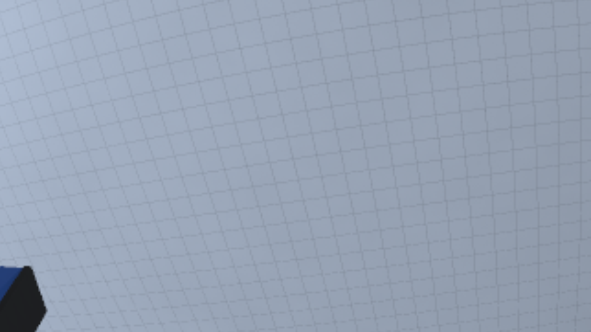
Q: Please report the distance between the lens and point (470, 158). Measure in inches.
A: 14.4 in
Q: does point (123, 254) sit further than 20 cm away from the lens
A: Yes
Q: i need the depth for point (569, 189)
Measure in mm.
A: 366 mm
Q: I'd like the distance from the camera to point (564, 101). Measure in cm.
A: 34.0 cm
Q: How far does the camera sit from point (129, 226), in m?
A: 0.418 m
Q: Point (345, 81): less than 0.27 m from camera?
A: No
